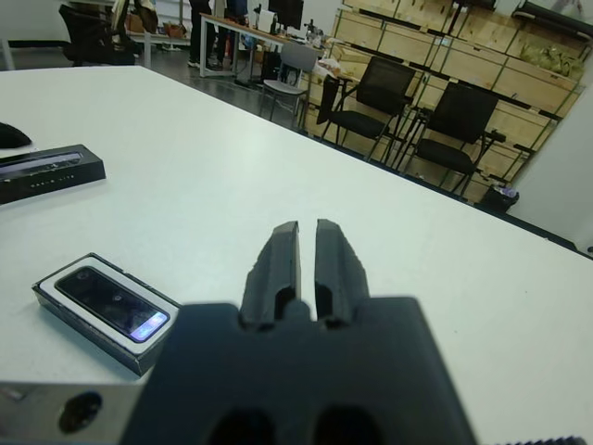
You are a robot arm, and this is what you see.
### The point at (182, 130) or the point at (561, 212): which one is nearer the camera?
The point at (182, 130), I think.

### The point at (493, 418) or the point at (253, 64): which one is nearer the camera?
The point at (493, 418), I think.

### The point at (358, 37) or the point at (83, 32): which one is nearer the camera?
The point at (83, 32), I think.

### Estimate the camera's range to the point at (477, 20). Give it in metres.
The depth is 1.99 m.

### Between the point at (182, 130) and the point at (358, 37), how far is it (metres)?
2.57 m or so.

